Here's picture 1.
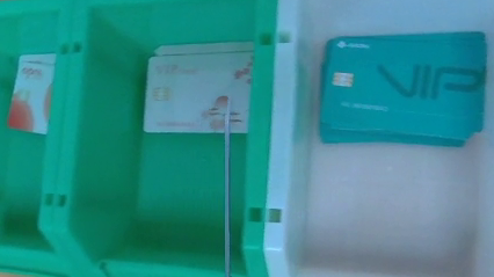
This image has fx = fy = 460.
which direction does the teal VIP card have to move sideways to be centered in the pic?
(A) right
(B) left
B
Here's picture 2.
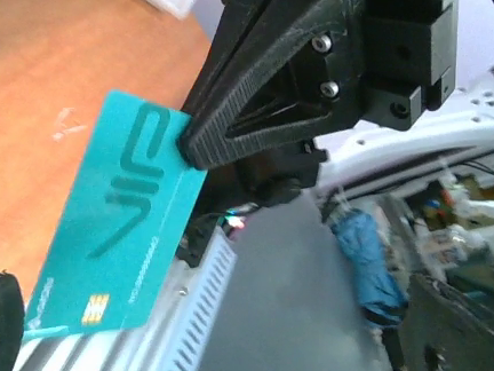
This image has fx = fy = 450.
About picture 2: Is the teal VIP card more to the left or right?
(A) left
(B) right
A
